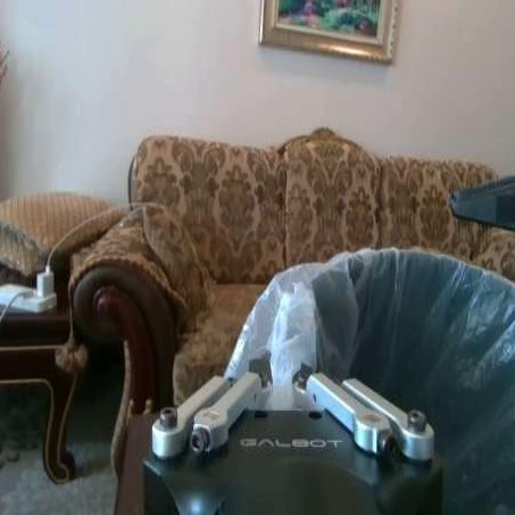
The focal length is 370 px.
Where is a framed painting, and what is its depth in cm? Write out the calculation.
Pixel: (332, 11)
Opposite edges: (261, 7), (397, 16)
Span in pixels = √((397 − 261)² + (16 − 7)²) = 136 px
True span ≈ 80.6 cm
Depth = focal length × true span ÷ span in pixels = 370 × 80.6 ÷ 136 = 219.3 cm
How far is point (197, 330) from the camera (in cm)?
134.8
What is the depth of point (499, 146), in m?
2.446
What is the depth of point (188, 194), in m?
1.776
